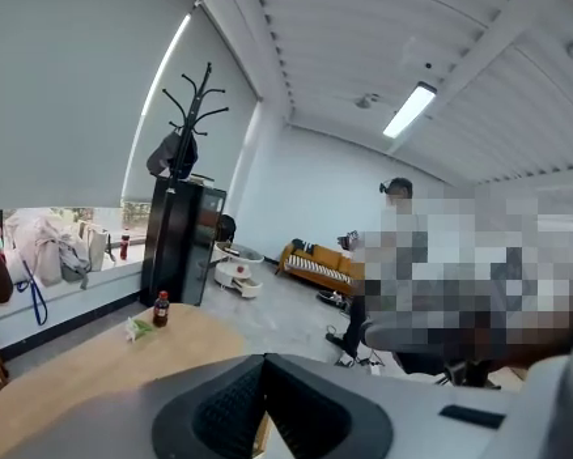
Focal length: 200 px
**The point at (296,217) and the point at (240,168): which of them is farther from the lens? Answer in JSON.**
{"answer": "point at (296,217)"}

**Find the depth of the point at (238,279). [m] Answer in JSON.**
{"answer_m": 2.17}

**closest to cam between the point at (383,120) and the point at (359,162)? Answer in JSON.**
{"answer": "point at (383,120)"}

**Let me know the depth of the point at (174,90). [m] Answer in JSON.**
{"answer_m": 1.30}

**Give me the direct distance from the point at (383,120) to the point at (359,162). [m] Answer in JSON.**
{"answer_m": 0.89}

